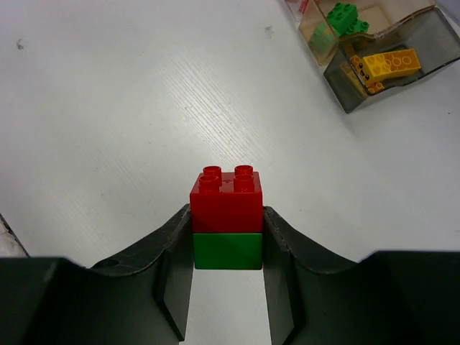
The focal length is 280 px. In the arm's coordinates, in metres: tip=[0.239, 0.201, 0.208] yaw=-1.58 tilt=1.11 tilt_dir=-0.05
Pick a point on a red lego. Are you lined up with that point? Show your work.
Red lego: pixel (226, 199)
Going straight down, the gripper lands at: (227, 210)
Offset right in the picture ~ -0.002 m
Offset up in the picture ~ 0.002 m
Picture right, in the arm's axes = (cos(yaw), sin(yaw)) = (cos(-1.58), sin(-1.58)) = (-0.009, -1.000)
Picture up, in the arm's axes = (-sin(yaw), cos(yaw)) = (1.000, -0.009)
Move = offset right * picture right + offset up * picture up = -0.002 * (-0.009, -1.000) + 0.002 * (1.000, -0.009) = (0.002, 0.002) m
Target = tip + move = (0.239, 0.201) + (0.002, 0.002) = (0.241, 0.203) m
Length of the move = sqrt(0.002**2 + 0.002**2) = 0.003 m
Lined up (within 0.02 m)? 0.003 < 0.02, so yes
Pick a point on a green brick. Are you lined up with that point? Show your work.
Green brick: pixel (218, 251)
Going straight down, the gripper lands at: (227, 210)
Offset right in the picture ~ -0.005 m
Offset up in the picture ~ -0.020 m
Picture right, in the arm's axes = (cos(yaw), sin(yaw)) = (cos(-1.58), sin(-1.58)) = (-0.009, -1.000)
Picture up, in the arm's axes = (-sin(yaw), cos(yaw)) = (1.000, -0.009)
Move = offset right * picture right + offset up * picture up = -0.005 * (-0.009, -1.000) + (-0.020) * (1.000, -0.009) = (-0.020, 0.005) m
Target = tip + move = (0.239, 0.201) + (-0.020, 0.005) = (0.219, 0.206) m
Length of the move = sqrt((-0.020)**2 + 0.005**2) = 0.021 m
Lined up (within 0.02 m)? 0.021 >= 0.02, so no
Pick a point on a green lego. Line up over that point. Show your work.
Green lego: pixel (321, 41)
Going straight down, the gripper lands at: (227, 210)
Offset right in the picture ~ 0.141 m
Offset up in the picture ~ 0.254 m
Picture right, in the arm's axes = (cos(yaw), sin(yaw)) = (cos(-1.58), sin(-1.58)) = (-0.009, -1.000)
Picture up, in the arm's axes = (-sin(yaw), cos(yaw)) = (1.000, -0.009)
Move = offset right * picture right + offset up * picture up = 0.141 * (-0.009, -1.000) + 0.254 * (1.000, -0.009) = (0.253, -0.143) m
Target = tip + move = (0.239, 0.201) + (0.253, -0.143) = (0.492, 0.058) m
Length of the move = sqrt(0.253**2 + (-0.143)**2) = 0.291 m
Lined up already (within 0.02 m)? 0.291 >= 0.02, so no
